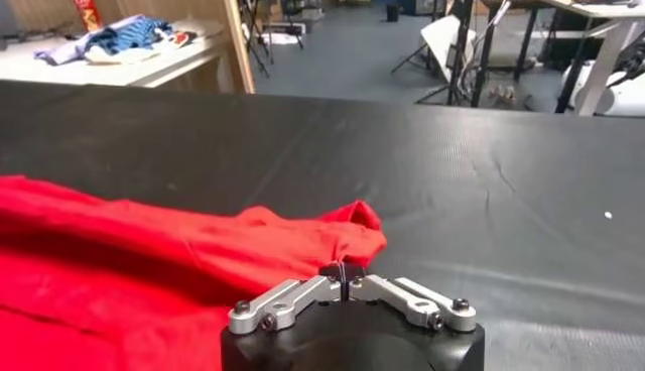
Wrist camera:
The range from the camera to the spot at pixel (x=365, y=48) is 159.8 inches.
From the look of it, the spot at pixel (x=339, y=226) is 11.2 inches from the camera.
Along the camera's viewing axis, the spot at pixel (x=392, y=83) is 119.0 inches out.
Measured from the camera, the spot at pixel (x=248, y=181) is 15.8 inches away.
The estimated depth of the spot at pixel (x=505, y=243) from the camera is 11.7 inches.
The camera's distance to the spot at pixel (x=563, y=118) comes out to 18.9 inches.
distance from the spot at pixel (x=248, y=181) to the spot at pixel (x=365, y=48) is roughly 161.0 inches
